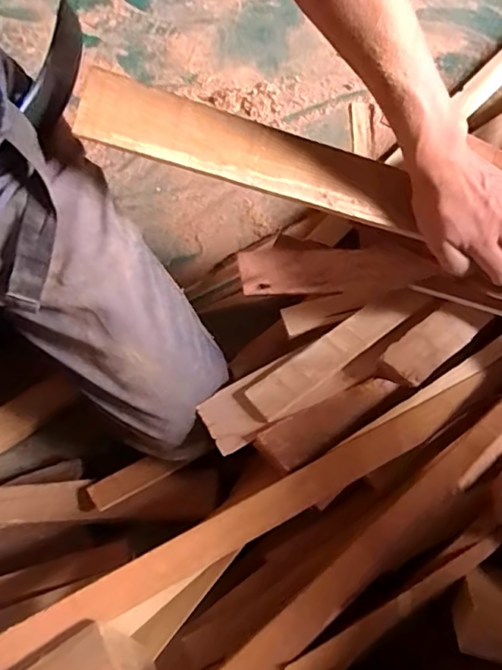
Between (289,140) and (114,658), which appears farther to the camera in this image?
(289,140)

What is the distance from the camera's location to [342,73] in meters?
0.877

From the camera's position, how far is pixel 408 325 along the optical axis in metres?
0.552

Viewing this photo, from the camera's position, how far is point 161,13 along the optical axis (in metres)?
0.980

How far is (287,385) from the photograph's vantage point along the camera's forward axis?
1.792ft

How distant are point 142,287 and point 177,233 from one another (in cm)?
30.4

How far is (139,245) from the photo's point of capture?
55.8 cm

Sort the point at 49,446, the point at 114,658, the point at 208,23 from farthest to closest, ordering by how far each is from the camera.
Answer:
the point at 208,23 → the point at 49,446 → the point at 114,658

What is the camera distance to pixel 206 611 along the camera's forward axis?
531 mm

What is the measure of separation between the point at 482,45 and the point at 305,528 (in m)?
0.840

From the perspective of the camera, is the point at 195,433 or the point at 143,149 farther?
the point at 195,433

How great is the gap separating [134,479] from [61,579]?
130 millimetres

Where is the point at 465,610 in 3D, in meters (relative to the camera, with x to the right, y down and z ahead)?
(0.236, 0.303, 0.483)

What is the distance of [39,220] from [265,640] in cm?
46.3

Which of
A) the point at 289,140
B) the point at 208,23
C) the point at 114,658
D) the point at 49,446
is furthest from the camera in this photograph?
the point at 208,23

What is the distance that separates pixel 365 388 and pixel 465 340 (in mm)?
125

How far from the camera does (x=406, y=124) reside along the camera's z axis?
0.428 meters

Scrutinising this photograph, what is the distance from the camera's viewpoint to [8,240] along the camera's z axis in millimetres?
530

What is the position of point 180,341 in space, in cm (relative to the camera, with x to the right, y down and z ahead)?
(-7.1, 1.2, 55.0)

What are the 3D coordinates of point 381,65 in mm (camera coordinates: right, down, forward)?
(104, -202, 401)

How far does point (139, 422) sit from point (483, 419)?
0.378m

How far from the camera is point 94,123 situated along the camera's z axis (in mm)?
475

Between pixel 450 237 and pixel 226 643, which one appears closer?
pixel 450 237
